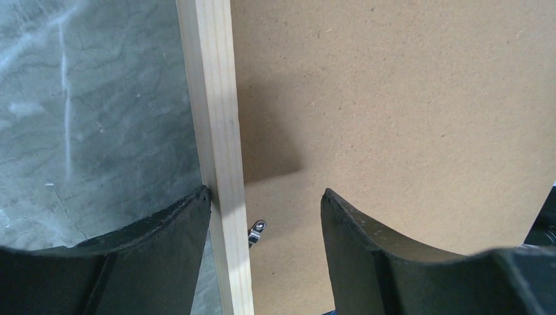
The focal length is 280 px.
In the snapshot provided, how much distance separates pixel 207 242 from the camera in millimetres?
172

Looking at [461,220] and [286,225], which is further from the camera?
[461,220]

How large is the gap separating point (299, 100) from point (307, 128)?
0.02m

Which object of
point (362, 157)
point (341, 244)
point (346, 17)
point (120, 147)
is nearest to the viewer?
point (341, 244)

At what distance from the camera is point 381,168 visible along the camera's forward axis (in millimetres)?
202

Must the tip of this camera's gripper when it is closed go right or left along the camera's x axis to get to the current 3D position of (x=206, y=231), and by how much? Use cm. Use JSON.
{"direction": "left", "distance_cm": 2.8}

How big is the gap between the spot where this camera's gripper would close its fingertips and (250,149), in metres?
0.03

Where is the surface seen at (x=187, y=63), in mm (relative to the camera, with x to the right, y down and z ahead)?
(-40, -42, 125)

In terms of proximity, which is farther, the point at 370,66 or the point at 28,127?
the point at 370,66

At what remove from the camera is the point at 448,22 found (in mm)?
177

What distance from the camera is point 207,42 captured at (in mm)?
109

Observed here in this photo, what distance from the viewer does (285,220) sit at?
18.7cm

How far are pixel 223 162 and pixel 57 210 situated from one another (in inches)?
2.81

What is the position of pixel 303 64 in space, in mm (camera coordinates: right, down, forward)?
(14, -50, 149)

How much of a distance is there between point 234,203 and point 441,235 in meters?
0.23

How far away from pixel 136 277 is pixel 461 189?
0.27 meters

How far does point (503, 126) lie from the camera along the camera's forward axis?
9.42 inches

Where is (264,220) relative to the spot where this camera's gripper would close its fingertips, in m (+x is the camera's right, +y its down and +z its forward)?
(-0.002, 0.021, 0.030)

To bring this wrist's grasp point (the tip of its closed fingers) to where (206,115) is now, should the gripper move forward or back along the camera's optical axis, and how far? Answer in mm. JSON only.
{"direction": "back", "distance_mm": 27}

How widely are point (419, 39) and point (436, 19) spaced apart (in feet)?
0.05

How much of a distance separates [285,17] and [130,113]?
8.4cm

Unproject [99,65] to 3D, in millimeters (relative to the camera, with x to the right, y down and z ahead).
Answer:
(-68, -36, 108)

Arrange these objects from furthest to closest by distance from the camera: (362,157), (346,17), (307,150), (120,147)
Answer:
(362,157), (307,150), (346,17), (120,147)

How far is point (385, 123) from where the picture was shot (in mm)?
188

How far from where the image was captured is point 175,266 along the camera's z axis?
0.318ft

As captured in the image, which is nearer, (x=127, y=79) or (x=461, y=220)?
(x=127, y=79)

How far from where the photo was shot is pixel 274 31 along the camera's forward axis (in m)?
0.14
